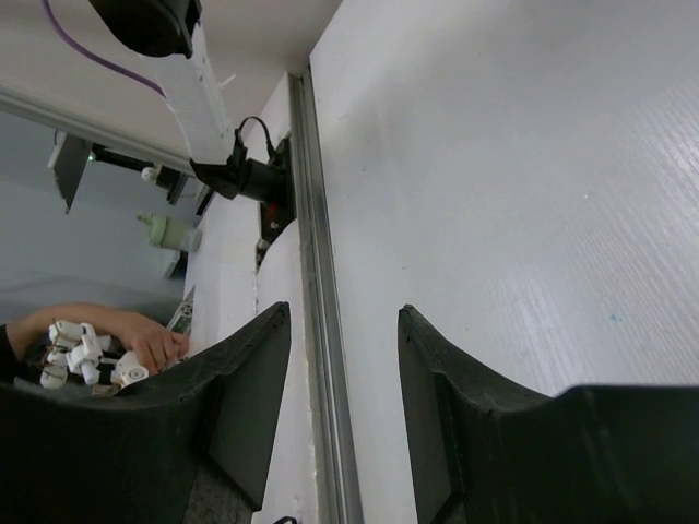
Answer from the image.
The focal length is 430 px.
Input: what depth is the point at x=504, y=335 at
In millimetres, please.
Output: 295mm.
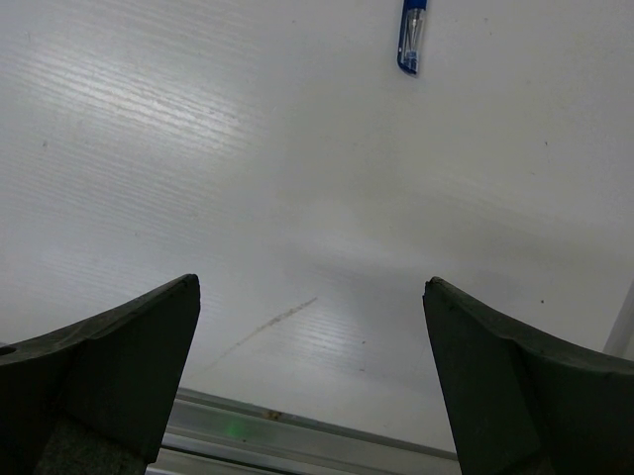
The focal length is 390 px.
Input: what depth is the point at x=441, y=196 at
In millimetres, please.
Output: 251mm.
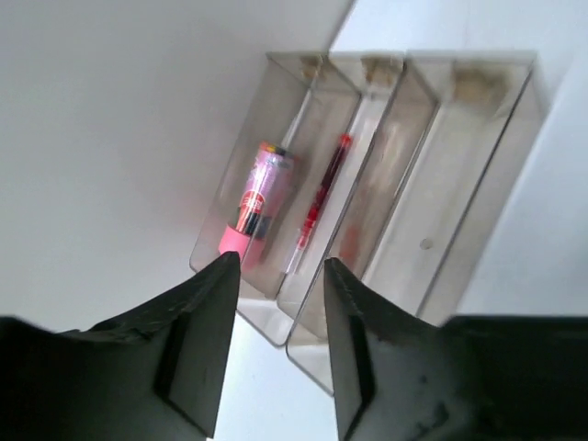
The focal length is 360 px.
Input: what depth is the point at x=254, y=424 at
In millimetres, please.
Output: 340mm.
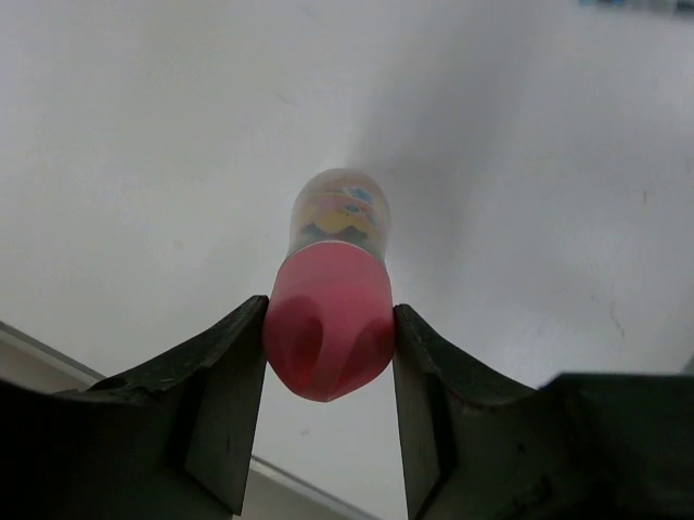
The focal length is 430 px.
Input: what depth is the point at x=569, y=124 at
In millimetres, please.
Output: 307mm.
